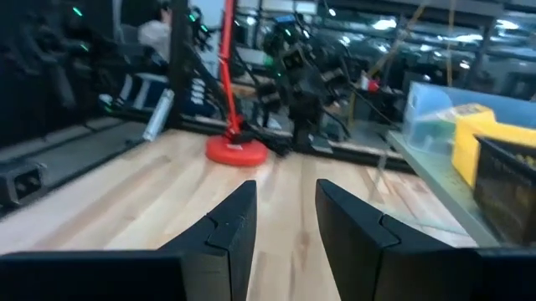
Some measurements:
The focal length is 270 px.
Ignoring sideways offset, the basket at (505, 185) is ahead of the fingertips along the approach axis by 6.2 centimeters.
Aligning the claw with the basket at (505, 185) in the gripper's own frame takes 14.6 centimeters to the right and 2.9 centimeters down.
